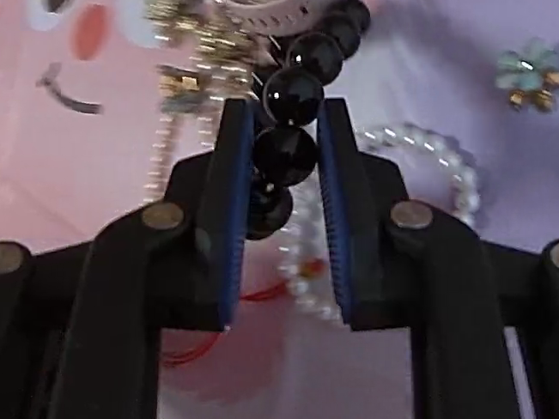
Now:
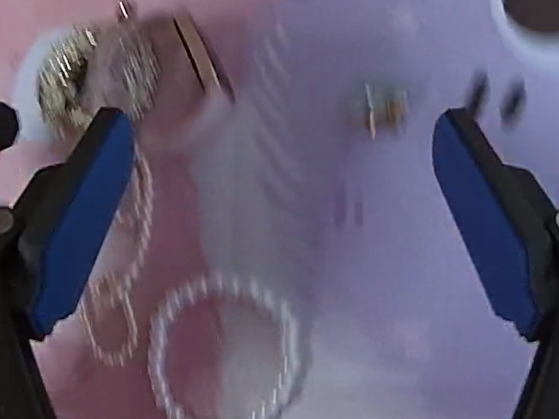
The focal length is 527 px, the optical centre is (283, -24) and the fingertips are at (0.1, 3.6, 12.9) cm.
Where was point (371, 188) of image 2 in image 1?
[505, 175]
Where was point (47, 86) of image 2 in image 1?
out of view
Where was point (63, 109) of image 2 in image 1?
[173, 13]
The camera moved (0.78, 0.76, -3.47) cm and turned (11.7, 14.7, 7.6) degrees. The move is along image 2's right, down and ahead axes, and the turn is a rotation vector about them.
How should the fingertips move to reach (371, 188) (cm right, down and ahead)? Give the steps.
In image 1: (505, 175)
Lens distortion: large, but it has little effect on this depth
Without the rotation = (505, 175) rotated by (-11.7, -14.7, -7.6) degrees = (403, 263)
Parallax in y = 263 - 188 = 75 px
Pixels from centre = 263 - (-24) = 287 px
Depth = (focal length · move down - pixels from centre · move ahead) / parallax = (527 · 0.76 - 287 · (-3.47)) / 75 = (400.52 - (-995.89)) / 75 = 1396.41 / 75 = 18.6 cm
Right of the camera ≈ 3.4 cm
Down from the camera ≈ 8.0 cm
From the fingertips = (right, down, depth) - fingertips = (3.4, 8.0, 18.6) - (0.1, 3.6, 12.9) = (3.3, 4.4, 5.7) cm
Between the fingers? no
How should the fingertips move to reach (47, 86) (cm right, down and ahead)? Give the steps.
In image 1: out of view, so can't triangulate
Depth ≈ 25.5 cm
Right of the camera ≈ -12.5 cm
Down from the camera ≈ 5.8 cm
From the fingertips = (right, down, depth) - fingertips = (-12.5, 5.8, 25.5) - (0.1, 3.6, 12.9) = (-12.6, 2.2, 12.6) cm
Between the fingers? no
